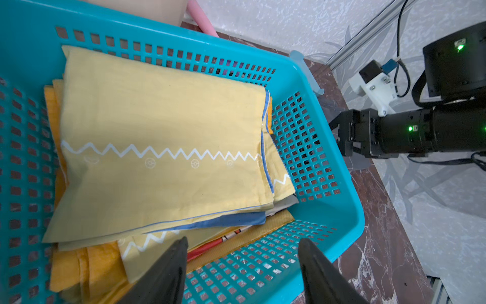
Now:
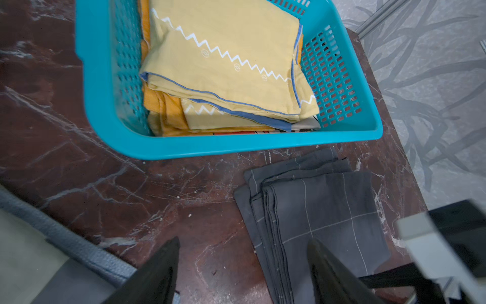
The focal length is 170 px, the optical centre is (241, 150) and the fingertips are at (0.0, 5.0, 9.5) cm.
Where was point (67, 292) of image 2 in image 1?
out of view
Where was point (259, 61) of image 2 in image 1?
[222, 146]
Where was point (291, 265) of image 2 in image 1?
out of view
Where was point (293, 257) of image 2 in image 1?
out of view
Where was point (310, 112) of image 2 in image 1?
[285, 194]
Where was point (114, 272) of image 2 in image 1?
out of view
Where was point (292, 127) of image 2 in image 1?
[267, 214]
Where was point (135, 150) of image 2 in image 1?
out of view
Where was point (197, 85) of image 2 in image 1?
[137, 219]
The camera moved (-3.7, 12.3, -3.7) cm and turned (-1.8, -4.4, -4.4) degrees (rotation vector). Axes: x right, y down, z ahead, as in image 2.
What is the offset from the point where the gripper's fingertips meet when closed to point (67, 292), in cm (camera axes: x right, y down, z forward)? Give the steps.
Match in image 1: out of view, so can't triangulate
Depth ≈ 12.7 cm
Right of the camera ≈ -13.1 cm
Down from the camera ≈ 10.0 cm
Offset = (right, down, depth) - fingertips = (-13.1, 10.0, 12.7) - (0.0, 5.0, 9.5) = (-13.1, 5.0, 3.2) cm
Between the fingers? no
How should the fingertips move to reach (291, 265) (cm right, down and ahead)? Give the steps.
Match in image 1: out of view, so can't triangulate
Depth ≈ 22.3 cm
Right of the camera ≈ 6.5 cm
Down from the camera ≈ 14.1 cm
Offset = (right, down, depth) - fingertips = (6.5, 14.1, 22.3) - (0.0, 5.0, 9.5) = (6.5, 9.1, 12.8) cm
Between the fingers? no
